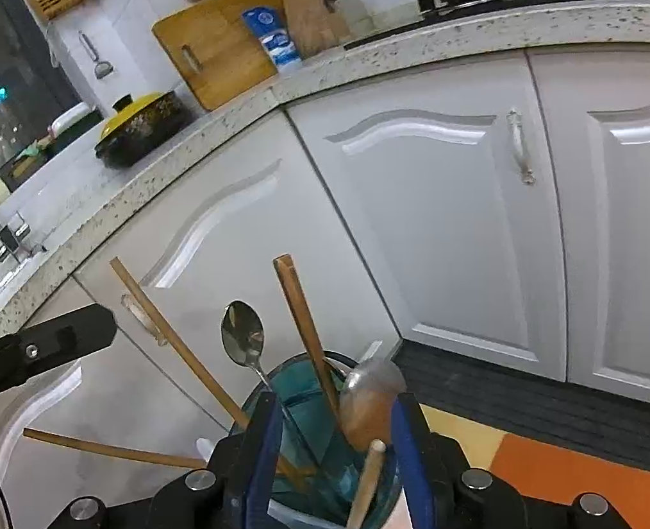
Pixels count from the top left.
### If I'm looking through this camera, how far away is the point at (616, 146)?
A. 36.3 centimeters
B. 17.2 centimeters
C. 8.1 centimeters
A.

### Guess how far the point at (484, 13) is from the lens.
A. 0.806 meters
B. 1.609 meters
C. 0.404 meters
C.

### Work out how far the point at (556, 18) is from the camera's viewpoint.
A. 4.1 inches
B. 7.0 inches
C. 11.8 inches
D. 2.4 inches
C.

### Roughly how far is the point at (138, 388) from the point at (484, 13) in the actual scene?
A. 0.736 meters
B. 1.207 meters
A.

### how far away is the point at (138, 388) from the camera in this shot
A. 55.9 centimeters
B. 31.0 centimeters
A.

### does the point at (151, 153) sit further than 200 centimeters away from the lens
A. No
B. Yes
A.

